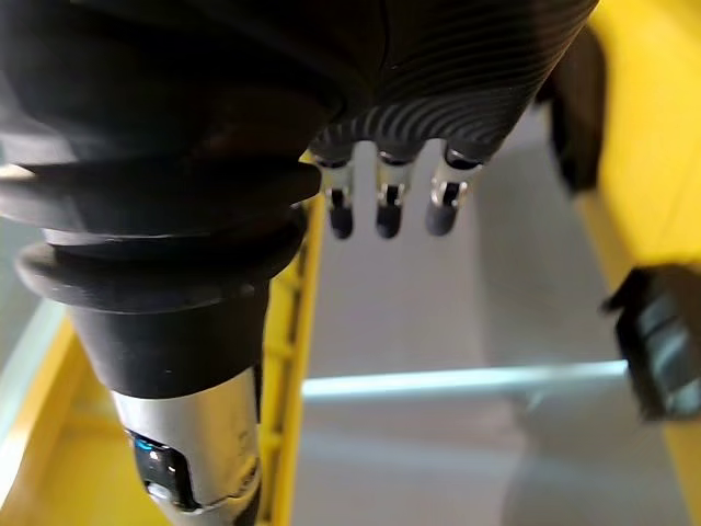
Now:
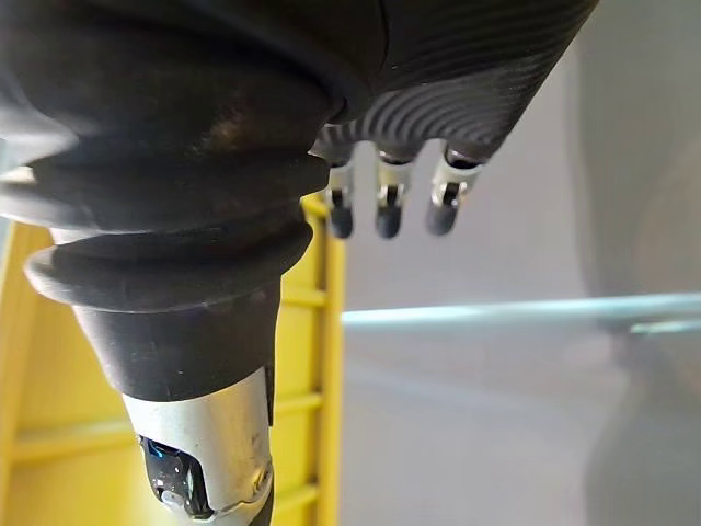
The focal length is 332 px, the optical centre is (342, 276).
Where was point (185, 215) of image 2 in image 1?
on the gripper
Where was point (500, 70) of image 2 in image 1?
on the gripper
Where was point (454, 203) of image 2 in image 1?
on the gripper
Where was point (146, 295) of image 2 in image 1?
on the gripper
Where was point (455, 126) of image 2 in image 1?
on the gripper
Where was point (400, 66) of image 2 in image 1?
on the gripper
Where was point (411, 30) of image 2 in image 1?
on the gripper
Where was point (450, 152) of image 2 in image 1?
on the gripper
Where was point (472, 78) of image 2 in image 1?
on the gripper
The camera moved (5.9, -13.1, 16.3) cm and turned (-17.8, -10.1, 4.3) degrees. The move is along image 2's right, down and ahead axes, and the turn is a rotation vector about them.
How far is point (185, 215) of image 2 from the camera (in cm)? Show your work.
Same point in image 1: it moves with the camera, so can't triangulate
Depth by eye ≈ 5.1 cm
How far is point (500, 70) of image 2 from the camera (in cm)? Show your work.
Same point in image 1: it moves with the camera, so can't triangulate
Depth by eye ≈ 7.6 cm
